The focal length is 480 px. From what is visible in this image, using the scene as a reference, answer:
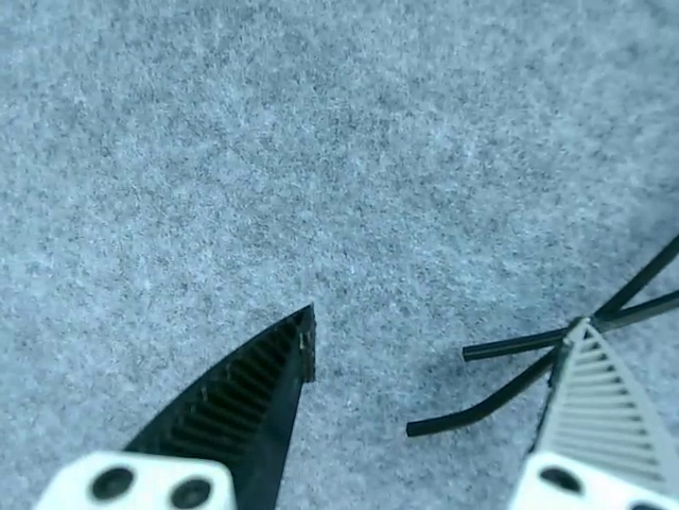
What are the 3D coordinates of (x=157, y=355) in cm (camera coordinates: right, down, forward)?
(-6.7, 3.7, 17.9)

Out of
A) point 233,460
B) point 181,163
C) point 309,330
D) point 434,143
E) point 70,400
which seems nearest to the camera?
point 233,460

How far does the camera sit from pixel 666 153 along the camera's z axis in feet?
0.422

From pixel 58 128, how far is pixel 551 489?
19.1 cm

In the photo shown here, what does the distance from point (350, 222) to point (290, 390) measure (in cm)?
6.1

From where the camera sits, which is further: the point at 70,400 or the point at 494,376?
the point at 70,400

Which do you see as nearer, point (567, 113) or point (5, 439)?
point (567, 113)

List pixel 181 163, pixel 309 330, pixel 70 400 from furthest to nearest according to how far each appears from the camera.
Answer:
pixel 70 400, pixel 181 163, pixel 309 330

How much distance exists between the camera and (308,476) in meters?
0.169

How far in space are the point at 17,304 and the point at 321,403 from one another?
0.131 meters

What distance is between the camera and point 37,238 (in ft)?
0.615

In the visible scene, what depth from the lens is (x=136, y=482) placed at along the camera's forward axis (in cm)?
7.1

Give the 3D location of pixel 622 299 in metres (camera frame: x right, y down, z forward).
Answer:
(0.080, 0.012, 0.135)

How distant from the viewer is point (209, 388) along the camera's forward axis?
0.317 feet

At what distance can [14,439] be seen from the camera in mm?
203

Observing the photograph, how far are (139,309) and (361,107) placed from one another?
10.9cm

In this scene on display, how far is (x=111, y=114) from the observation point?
0.172m

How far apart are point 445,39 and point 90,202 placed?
0.446 feet

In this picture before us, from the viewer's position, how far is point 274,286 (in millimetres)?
163

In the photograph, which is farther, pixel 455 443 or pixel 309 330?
pixel 455 443

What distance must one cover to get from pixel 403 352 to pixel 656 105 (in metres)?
0.099

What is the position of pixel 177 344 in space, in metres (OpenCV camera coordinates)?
(-0.059, 0.033, 0.176)

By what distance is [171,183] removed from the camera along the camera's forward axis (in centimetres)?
16.9
